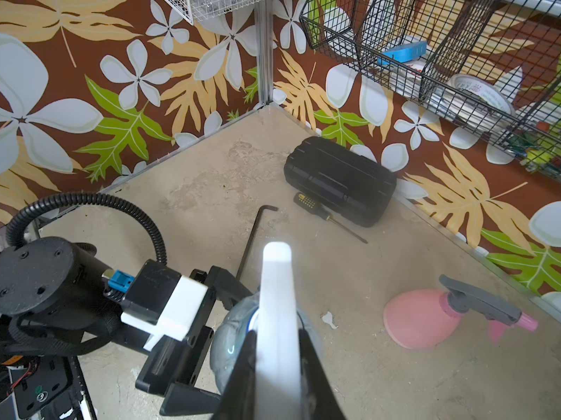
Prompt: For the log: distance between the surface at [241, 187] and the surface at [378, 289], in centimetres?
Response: 38.0 centimetres.

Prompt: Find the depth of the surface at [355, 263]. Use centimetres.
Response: 50.7 centimetres.

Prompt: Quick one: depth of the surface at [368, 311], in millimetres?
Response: 457 millimetres.

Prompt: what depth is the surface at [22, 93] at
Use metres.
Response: 0.422 metres.

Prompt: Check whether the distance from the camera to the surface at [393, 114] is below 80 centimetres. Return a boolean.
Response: True

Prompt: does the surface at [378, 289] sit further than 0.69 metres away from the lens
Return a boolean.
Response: False

